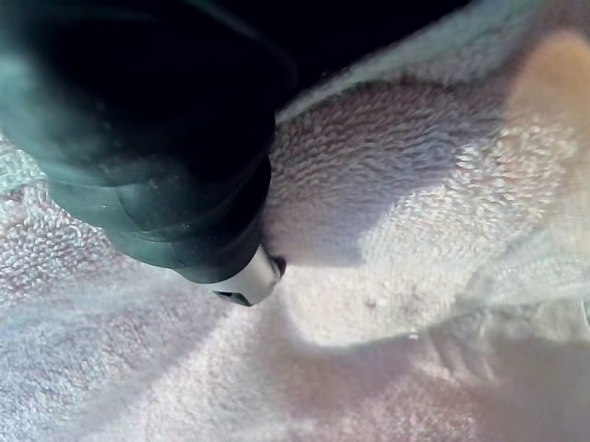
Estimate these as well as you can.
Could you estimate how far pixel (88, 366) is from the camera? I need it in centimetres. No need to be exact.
12 centimetres.
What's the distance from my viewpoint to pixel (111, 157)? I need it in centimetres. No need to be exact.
5 centimetres.
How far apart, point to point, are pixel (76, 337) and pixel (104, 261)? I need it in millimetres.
46 millimetres.
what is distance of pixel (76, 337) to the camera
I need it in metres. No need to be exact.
0.11 metres.
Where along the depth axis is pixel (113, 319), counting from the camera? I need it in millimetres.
112 millimetres.
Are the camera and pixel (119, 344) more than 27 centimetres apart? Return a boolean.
False
